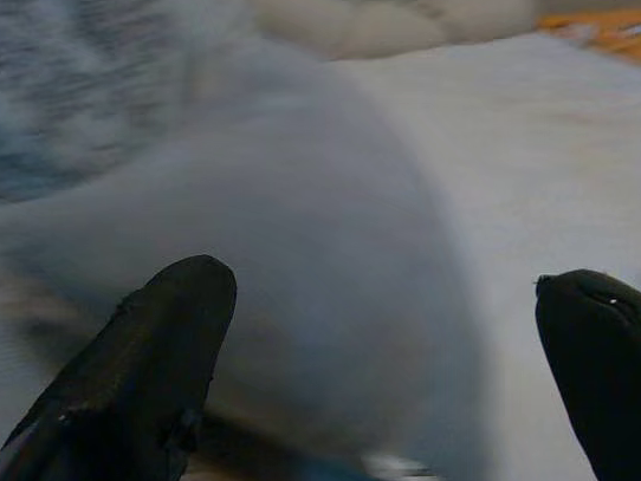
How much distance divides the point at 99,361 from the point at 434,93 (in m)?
0.840

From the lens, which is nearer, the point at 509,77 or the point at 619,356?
the point at 619,356

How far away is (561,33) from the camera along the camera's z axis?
37.52 inches

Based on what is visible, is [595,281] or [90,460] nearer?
[90,460]

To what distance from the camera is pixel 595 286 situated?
82mm

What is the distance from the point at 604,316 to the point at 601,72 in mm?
929

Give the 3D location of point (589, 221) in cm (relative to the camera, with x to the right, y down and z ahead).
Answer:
(27.9, -2.0, 48.3)

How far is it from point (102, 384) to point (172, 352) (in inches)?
0.49

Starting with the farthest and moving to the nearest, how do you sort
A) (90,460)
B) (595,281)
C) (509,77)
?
(509,77) → (595,281) → (90,460)

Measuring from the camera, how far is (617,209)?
0.497 m

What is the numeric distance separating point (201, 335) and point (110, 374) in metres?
0.023

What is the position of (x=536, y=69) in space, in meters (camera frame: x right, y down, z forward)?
(0.392, -0.311, 0.856)

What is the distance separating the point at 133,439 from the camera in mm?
63

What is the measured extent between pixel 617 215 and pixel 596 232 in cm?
4.6

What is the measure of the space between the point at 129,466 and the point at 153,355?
0.014m

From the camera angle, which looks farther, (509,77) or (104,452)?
(509,77)

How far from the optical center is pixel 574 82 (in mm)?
817

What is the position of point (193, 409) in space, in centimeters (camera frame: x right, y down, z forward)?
(-2.1, 2.8, 8.1)

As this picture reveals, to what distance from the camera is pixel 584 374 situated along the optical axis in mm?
80

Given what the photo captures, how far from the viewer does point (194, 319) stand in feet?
0.273

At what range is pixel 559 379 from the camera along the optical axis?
0.291 ft

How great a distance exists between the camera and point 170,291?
0.082m

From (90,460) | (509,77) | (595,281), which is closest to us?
(90,460)
